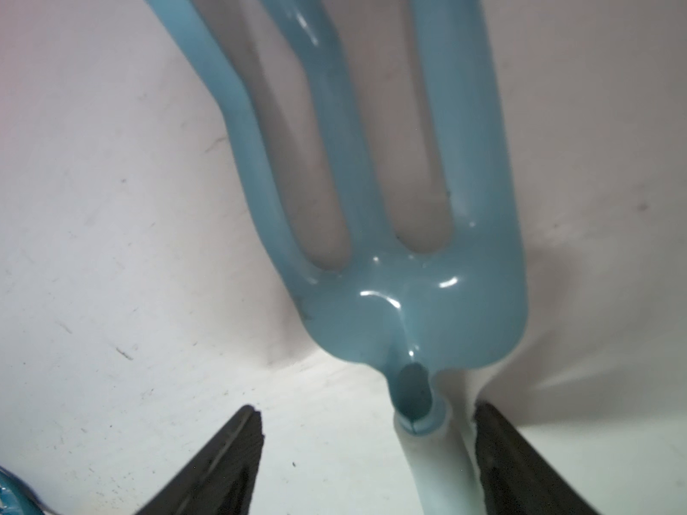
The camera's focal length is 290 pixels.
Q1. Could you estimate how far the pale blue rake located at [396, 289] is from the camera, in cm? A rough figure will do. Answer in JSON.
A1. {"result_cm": 8}

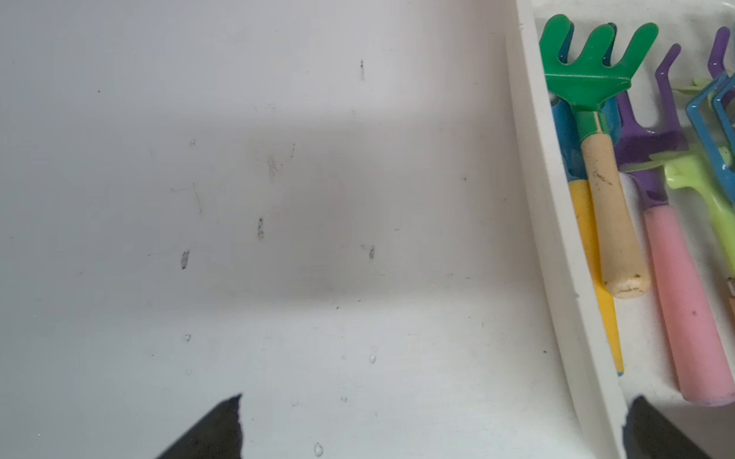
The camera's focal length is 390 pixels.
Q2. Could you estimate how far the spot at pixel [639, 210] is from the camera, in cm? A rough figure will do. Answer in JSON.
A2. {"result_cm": 23}

